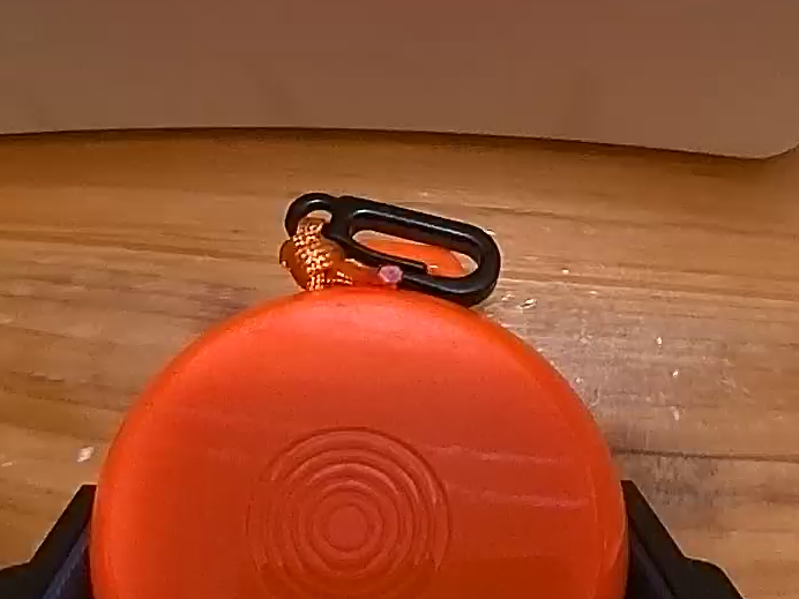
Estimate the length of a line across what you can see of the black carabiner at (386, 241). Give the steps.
Actual size ≈ 3.6 cm
Edge pixels: (286, 214), (499, 273)
Size in the image = √((499 - 286)² + (273 - 214)²) = 221 px
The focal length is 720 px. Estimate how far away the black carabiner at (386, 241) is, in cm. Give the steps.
Depth = focal length × actual size / size in the image = 720 × 3.6 / 221 = 11.7 cm
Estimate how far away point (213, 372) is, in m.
0.09
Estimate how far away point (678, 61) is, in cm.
10.2
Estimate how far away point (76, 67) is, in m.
0.12
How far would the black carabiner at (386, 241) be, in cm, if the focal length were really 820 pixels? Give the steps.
Depth = focal length × actual size / size in the image = 820 × 3.6 / 221 = 13.4 cm
